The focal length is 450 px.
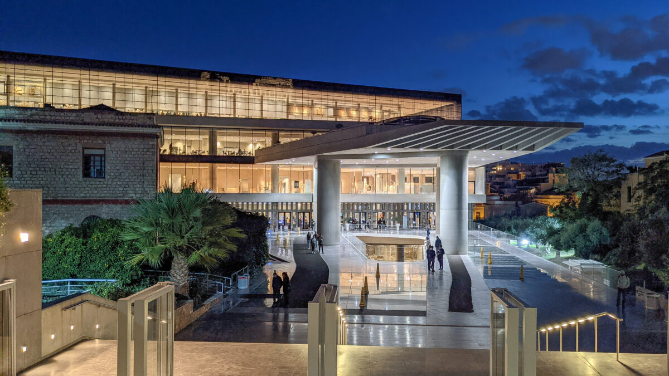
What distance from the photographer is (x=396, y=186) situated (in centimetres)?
5188

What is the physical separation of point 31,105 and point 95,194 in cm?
3324

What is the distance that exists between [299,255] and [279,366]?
69.6 feet

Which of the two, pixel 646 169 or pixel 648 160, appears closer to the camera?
pixel 646 169

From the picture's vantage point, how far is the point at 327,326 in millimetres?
5180

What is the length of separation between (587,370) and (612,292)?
12568mm

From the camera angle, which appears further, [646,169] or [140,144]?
[646,169]

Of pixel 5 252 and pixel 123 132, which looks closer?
pixel 5 252

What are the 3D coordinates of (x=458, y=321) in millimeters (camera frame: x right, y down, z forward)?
(3749, 4028, 13695)

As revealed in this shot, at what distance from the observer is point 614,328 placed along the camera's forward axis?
1319cm

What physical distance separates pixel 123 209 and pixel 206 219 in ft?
34.4

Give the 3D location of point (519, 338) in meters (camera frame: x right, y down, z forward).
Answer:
(2.09, 1.71, 5.11)

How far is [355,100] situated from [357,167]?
15199 mm

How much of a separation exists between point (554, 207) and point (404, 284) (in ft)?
139

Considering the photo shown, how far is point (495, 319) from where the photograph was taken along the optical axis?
5762 mm

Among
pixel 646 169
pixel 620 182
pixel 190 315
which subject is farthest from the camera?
pixel 620 182

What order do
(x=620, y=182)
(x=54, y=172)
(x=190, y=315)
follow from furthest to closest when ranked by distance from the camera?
(x=620, y=182) > (x=54, y=172) > (x=190, y=315)

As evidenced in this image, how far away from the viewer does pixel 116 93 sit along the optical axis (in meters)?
51.1

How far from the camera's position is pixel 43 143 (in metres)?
22.0

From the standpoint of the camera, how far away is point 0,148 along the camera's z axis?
21.6 m

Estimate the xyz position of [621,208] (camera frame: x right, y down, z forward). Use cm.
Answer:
(2900, 203, 4572)

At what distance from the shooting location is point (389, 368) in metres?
7.24

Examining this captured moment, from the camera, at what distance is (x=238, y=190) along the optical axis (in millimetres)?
50812
